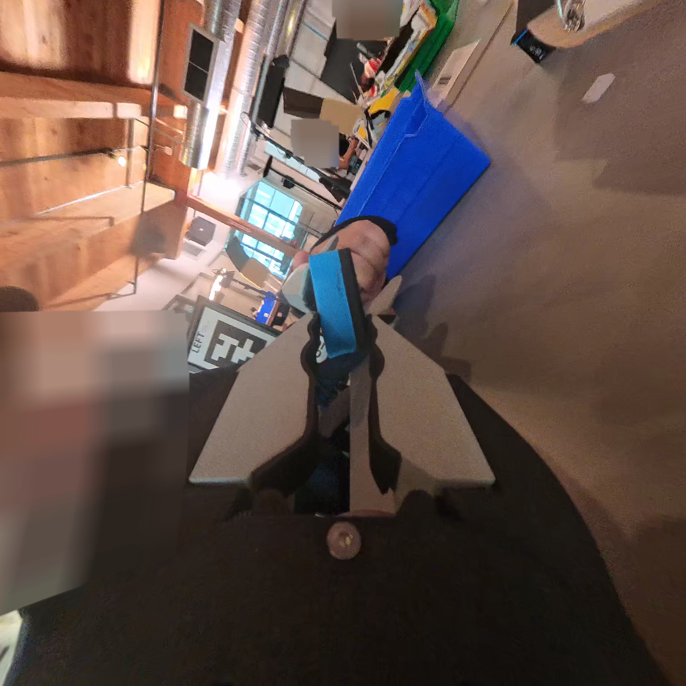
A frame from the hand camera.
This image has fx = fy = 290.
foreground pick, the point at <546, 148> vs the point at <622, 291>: point at <622, 291>
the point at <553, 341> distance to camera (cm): 17.5
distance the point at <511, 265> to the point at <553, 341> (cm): 8.6
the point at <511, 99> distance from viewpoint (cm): 34.3
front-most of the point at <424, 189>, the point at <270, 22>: point at <424, 189>
